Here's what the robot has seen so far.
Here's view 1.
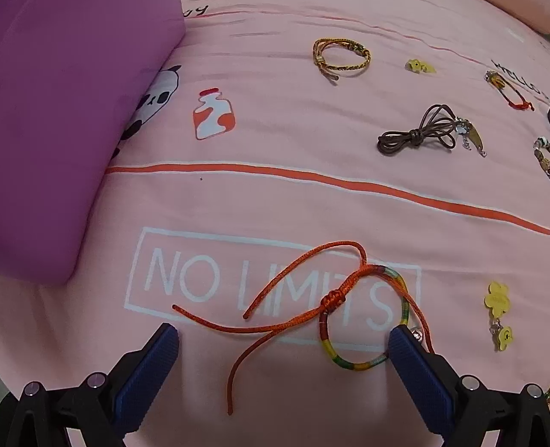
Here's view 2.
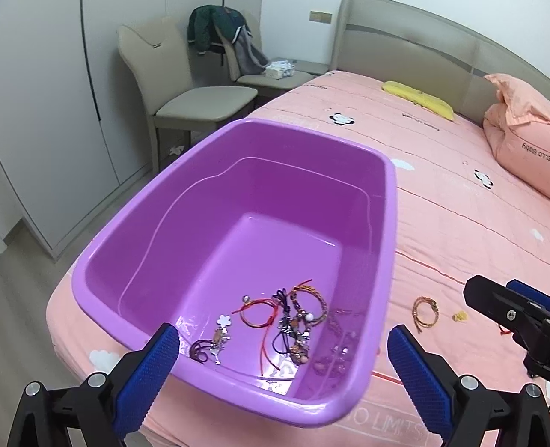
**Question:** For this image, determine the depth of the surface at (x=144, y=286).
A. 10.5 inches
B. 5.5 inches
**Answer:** A

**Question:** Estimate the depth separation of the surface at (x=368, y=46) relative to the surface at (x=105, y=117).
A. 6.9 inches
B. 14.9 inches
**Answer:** B

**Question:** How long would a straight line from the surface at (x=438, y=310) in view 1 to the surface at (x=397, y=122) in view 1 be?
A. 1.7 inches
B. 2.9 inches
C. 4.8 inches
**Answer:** C

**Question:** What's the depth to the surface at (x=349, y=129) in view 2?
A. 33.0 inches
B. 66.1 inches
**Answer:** A

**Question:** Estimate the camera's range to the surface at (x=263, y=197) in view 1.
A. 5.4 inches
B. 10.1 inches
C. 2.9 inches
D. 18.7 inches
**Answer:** A

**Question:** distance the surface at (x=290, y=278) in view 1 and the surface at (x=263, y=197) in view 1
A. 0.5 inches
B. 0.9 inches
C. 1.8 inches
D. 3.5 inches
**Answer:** C

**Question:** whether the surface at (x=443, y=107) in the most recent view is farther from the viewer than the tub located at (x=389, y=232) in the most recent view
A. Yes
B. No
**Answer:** A

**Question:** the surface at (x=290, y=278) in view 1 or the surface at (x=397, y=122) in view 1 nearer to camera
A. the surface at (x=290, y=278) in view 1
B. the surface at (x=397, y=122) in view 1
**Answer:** A

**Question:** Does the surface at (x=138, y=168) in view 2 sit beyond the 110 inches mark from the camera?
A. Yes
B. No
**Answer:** B

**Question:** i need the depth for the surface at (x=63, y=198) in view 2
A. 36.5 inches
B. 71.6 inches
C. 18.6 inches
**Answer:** A

